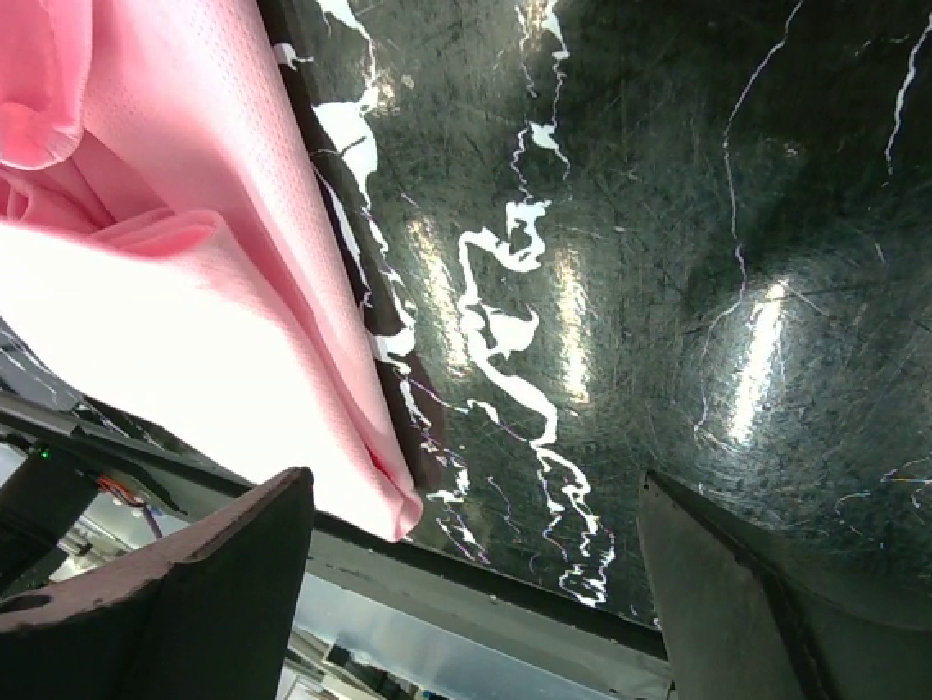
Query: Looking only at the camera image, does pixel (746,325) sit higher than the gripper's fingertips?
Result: yes
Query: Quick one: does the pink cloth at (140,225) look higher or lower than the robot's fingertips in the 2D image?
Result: higher
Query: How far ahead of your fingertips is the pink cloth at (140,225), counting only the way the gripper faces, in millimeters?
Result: 67
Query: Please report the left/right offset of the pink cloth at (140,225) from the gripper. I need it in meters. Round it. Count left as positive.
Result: 0.09
